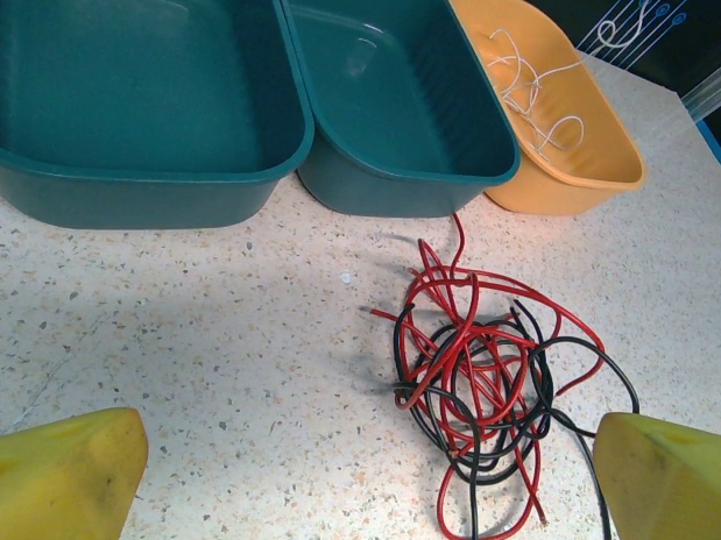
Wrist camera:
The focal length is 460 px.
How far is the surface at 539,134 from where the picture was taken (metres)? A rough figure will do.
0.48 m from the camera.
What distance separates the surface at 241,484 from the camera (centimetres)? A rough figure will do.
Somewhere near 21 cm.
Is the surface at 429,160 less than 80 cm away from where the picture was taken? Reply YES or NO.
YES
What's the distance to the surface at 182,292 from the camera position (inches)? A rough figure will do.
Roughly 10 in.
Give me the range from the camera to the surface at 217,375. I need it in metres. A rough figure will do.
It's roughly 0.23 m from the lens.
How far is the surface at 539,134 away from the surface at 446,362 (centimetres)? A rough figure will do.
That's roughly 32 cm.
